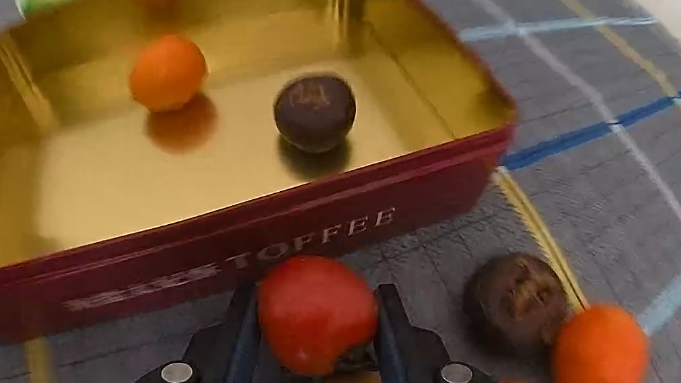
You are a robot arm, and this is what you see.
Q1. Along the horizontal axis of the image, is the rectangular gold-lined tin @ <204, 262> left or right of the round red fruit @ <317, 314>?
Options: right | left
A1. left

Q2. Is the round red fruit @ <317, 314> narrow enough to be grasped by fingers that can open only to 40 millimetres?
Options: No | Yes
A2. Yes

